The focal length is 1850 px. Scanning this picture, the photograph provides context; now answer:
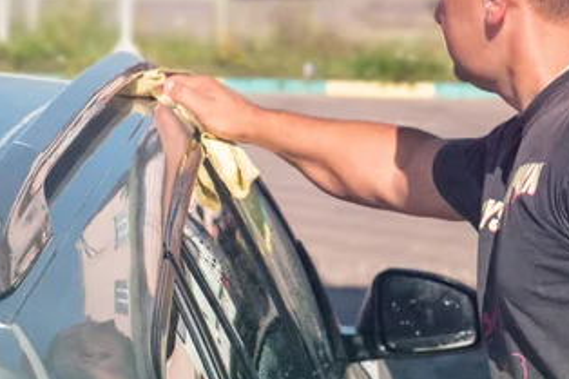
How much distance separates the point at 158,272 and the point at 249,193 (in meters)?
1.08

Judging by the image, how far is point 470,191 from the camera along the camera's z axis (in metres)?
3.03

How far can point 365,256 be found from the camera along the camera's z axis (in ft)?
20.2

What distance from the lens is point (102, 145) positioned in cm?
243

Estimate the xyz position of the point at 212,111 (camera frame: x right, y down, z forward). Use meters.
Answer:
(-0.12, -0.13, 3.10)

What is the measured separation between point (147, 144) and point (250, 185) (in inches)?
26.3

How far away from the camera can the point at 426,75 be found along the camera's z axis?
22.7 ft

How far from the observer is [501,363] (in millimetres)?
2563

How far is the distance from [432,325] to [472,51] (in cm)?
84

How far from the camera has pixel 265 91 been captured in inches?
232

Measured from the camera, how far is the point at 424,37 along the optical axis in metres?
11.9

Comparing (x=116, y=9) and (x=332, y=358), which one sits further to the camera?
(x=116, y=9)

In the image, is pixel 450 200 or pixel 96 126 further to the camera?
pixel 450 200

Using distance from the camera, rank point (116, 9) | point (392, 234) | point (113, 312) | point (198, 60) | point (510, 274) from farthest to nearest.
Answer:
point (116, 9) → point (198, 60) → point (392, 234) → point (510, 274) → point (113, 312)

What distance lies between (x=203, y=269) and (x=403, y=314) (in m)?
0.85

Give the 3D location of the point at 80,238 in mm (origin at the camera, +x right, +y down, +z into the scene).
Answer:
(-225, 54, 2043)

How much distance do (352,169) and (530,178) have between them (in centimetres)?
92

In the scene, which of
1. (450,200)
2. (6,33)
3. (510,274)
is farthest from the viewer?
(6,33)

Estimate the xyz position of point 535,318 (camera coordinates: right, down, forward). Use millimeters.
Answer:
(331, 170, 2446)

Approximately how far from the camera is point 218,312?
2.46 meters

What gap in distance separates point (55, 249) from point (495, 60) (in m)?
0.82

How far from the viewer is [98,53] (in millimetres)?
9077

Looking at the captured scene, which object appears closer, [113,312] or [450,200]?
[113,312]
